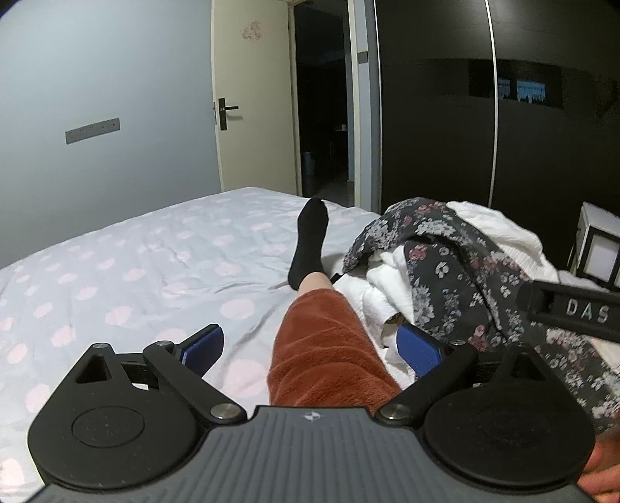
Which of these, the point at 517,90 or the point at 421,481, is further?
the point at 517,90

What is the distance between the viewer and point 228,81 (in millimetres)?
1836

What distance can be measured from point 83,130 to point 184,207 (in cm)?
116.2

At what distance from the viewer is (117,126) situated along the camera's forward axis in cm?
150.9

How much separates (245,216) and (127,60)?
1.63 metres

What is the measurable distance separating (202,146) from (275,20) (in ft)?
4.35

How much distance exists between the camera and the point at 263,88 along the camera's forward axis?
2.05 m

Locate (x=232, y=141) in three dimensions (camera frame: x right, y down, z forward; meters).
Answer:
(-0.612, -0.903, 2.045)

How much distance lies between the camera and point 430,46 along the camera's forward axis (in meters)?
1.28

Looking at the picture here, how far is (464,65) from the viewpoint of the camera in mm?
1193

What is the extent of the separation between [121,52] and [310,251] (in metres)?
2.06

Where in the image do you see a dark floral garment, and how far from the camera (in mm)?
(446, 271), 328 mm

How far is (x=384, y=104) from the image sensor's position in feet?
5.65

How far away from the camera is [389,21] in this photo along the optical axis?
1.38m

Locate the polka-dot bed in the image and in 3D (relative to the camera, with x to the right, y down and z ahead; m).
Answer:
(136, 271), at (-0.474, 0.038, 0.673)

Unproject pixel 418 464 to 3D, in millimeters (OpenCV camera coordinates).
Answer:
(21, 40, 42)

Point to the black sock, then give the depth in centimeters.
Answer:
(310, 240), 58.9 centimeters

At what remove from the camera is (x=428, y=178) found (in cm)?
171.0

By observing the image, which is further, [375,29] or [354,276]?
[375,29]

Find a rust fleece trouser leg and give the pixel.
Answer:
(326, 344)

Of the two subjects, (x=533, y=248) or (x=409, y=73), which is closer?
(x=533, y=248)
